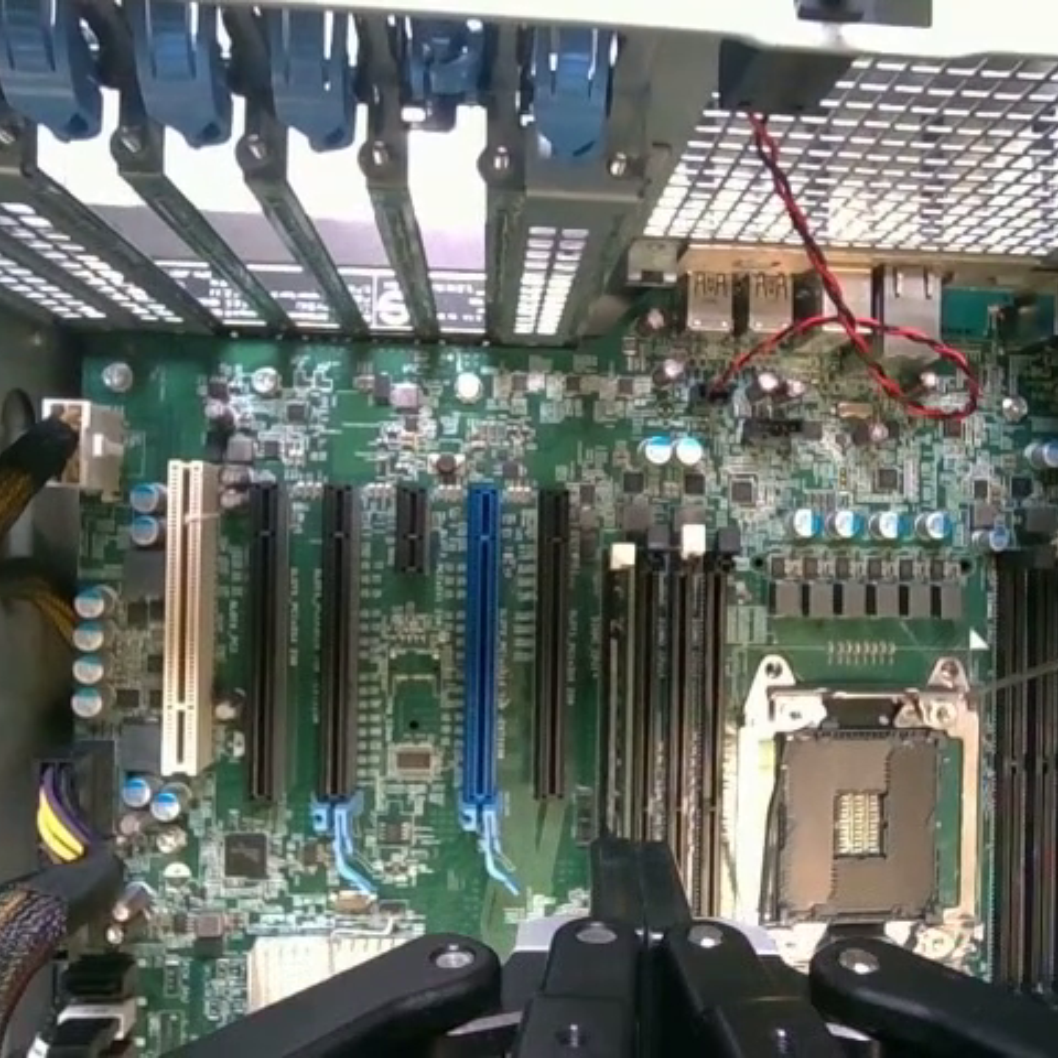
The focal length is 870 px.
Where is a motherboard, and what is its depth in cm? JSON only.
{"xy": [444, 616], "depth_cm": 25.6}
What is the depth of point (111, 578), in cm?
24.7
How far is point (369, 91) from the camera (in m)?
0.144
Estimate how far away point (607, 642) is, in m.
0.255
